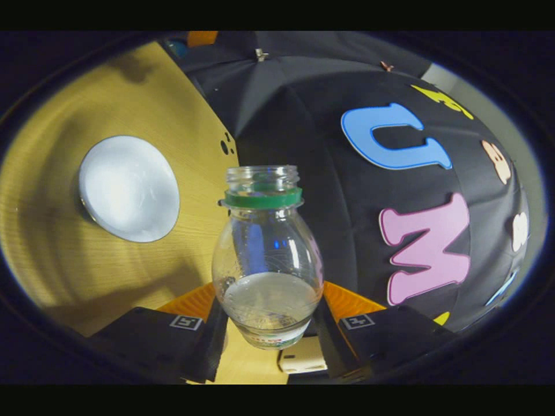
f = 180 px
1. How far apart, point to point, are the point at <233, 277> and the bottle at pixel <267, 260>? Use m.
About 0.021 m.
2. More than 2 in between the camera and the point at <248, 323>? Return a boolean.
True
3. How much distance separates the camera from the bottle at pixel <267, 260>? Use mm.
About 81 mm.
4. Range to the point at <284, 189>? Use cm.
About 8.3 cm.
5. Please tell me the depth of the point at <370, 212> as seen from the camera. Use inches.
About 15.6 in.
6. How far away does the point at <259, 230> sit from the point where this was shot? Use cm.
About 8.3 cm.
